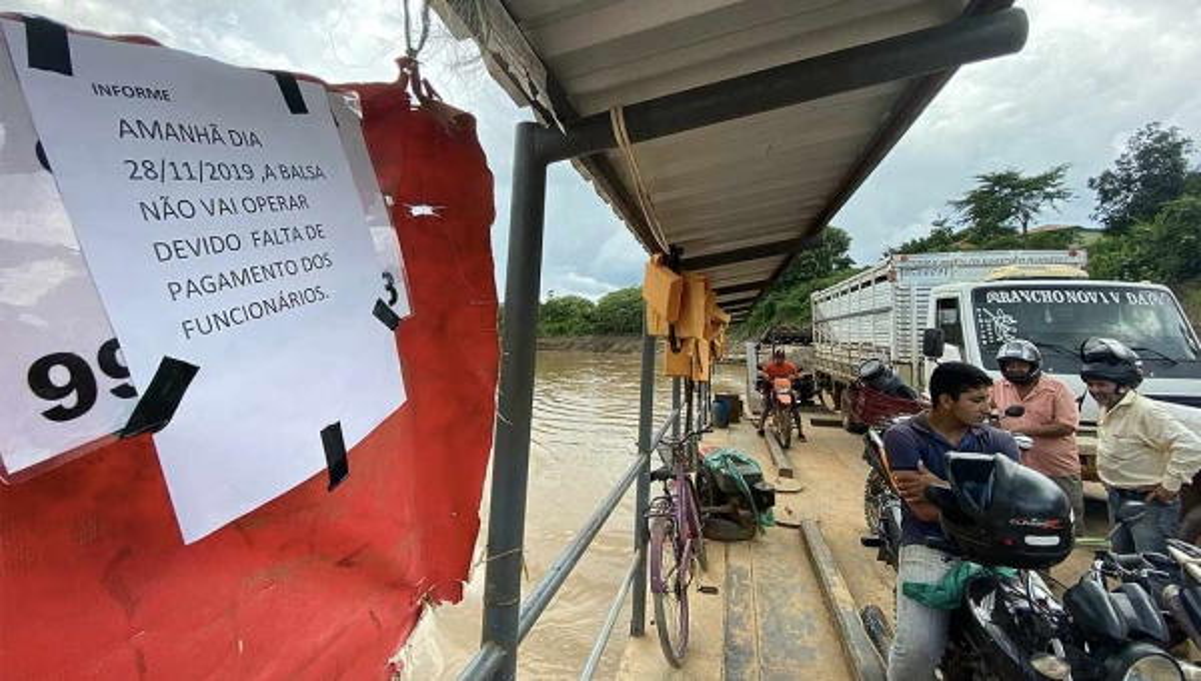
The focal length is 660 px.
1. Which sits further from the lens, the man wearing helmet at (1041, 419) or the metal beam at (797, 85)?
Options: the metal beam | the man wearing helmet
the man wearing helmet
2. Can you tell whether the metal beam at (797, 85) is broader than 0.11 metres?
Options: Yes | No
No
